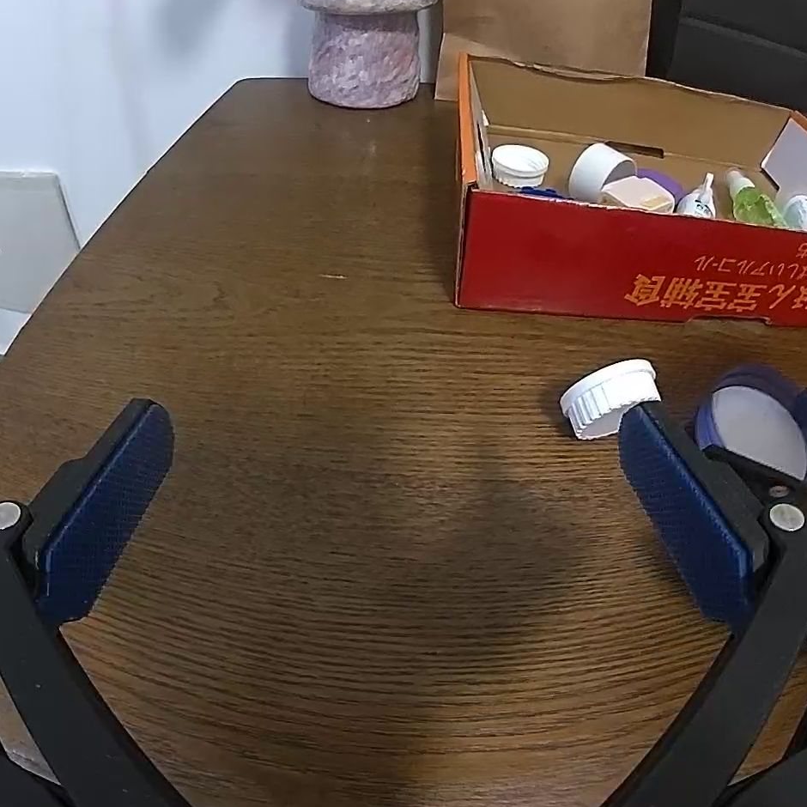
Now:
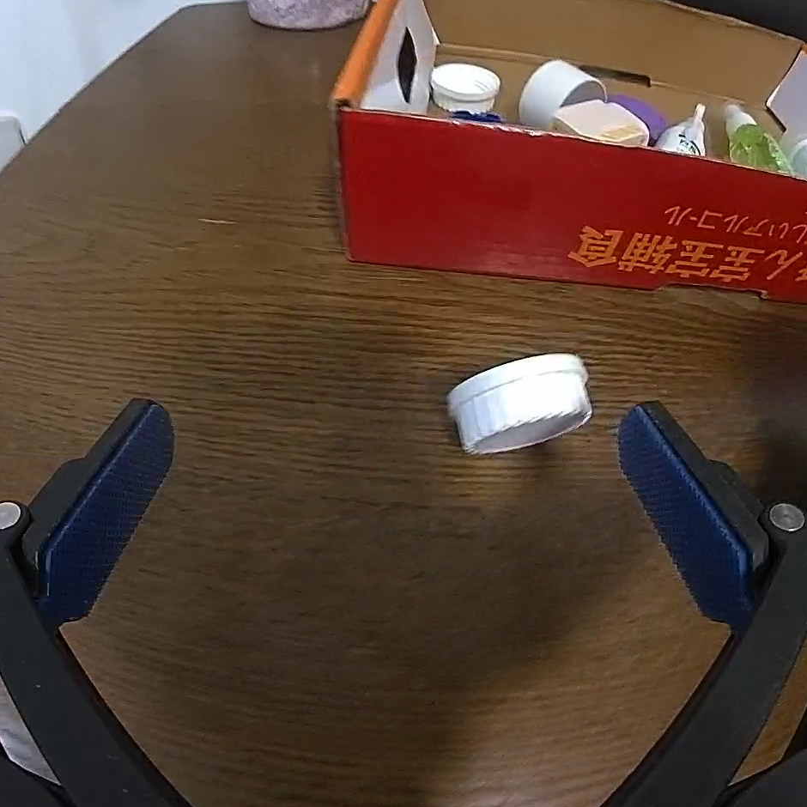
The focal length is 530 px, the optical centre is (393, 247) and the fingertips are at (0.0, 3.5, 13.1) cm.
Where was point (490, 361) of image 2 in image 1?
[577, 375]
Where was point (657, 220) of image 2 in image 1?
[687, 267]
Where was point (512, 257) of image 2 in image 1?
[580, 301]
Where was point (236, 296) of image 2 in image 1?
[370, 336]
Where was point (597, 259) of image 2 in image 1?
[645, 299]
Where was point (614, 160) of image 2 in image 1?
[651, 225]
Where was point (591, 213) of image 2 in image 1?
[636, 265]
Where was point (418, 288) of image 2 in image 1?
[513, 326]
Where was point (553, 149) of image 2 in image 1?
[609, 218]
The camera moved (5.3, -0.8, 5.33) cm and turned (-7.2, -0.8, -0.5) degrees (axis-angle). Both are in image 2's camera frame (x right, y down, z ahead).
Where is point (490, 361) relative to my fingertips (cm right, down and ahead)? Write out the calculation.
Same point in image 1: (577, 375)
Lens distortion: too large to triangulate
Depth ≈ 17.9 cm
Right of the camera = (x − centre x) × depth / focal length = (490 − 393) × 17.9 / 530 = 3.3 cm
Down from the camera = (y − centre y) × depth / focal length = (361 − 247) × 17.9 / 530 = 3.9 cm
Offset = (right, down, depth) − fingertips = (3.3, 3.9, 17.9) − (0.0, 3.5, 13.1) = (3.3, 0.4, 4.8) cm
Between the fingers? no
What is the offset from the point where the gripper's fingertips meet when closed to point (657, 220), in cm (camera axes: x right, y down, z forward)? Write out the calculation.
Same point in image 1: (687, 267)
Lens distortion: too large to triangulate
Depth ≈ 17.4 cm
Right of the camera ≈ 9.5 cm
Down from the camera ≈ -1.0 cm
Offset = (right, down, depth) − fingertips = (9.5, -1.0, 17.4) − (0.0, 3.5, 13.1) = (9.5, -4.5, 4.3) cm
Between the fingers? no
